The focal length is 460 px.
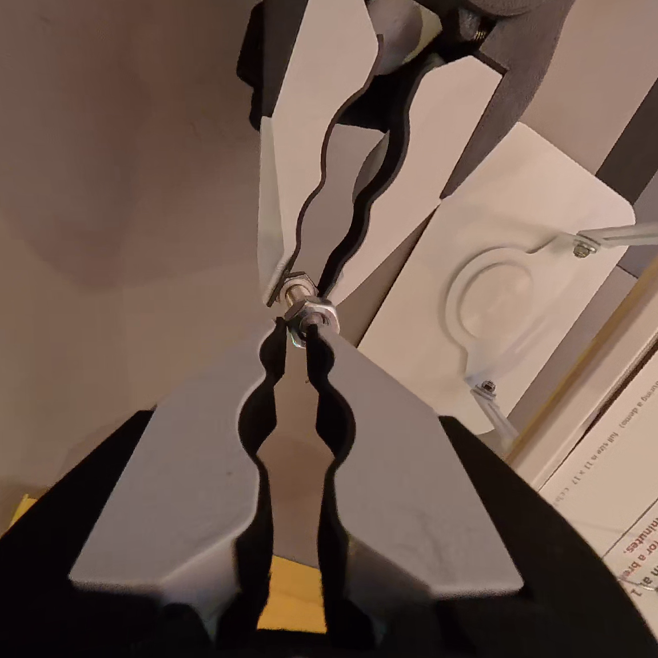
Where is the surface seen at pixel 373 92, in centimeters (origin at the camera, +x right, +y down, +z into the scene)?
(1.7, -9.5, 20.2)

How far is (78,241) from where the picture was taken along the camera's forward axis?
303 mm

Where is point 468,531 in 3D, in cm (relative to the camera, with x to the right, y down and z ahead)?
(2.1, 3.2, 7.1)

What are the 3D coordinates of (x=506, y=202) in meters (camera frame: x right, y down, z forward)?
(0.131, -0.092, 0.369)

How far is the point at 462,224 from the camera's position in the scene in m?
0.365

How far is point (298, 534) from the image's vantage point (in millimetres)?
426

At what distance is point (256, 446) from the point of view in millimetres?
101

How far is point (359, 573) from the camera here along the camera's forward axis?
6.7cm

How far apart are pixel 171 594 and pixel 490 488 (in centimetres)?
5.4

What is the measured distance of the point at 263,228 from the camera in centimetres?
16.9

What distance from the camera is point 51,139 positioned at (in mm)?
283

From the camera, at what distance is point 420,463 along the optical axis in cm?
8.3

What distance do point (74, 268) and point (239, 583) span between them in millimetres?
300

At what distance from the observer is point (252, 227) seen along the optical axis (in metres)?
0.330
